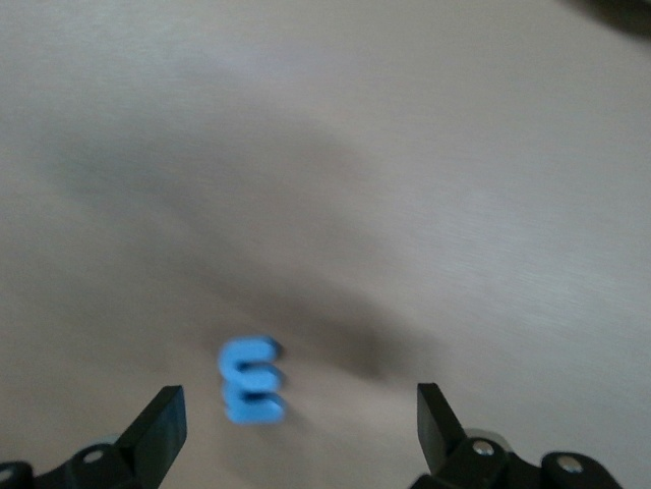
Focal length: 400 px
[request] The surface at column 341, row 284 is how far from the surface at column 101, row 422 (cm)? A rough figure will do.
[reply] Straight line: 13 cm.
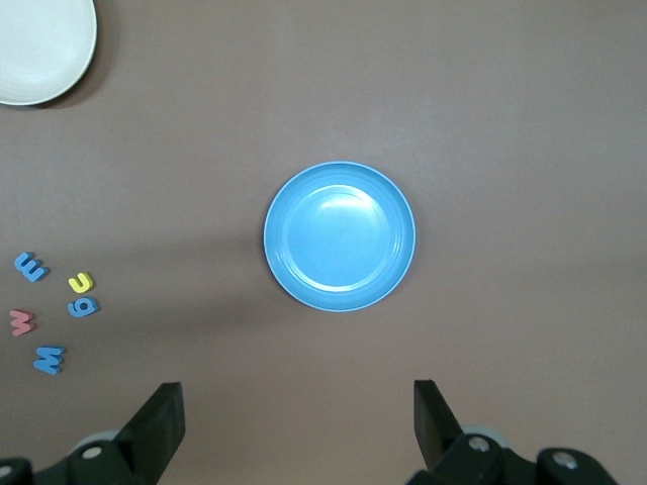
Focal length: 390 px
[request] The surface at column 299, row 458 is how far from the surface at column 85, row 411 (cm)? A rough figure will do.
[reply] Straight line: 31 cm.
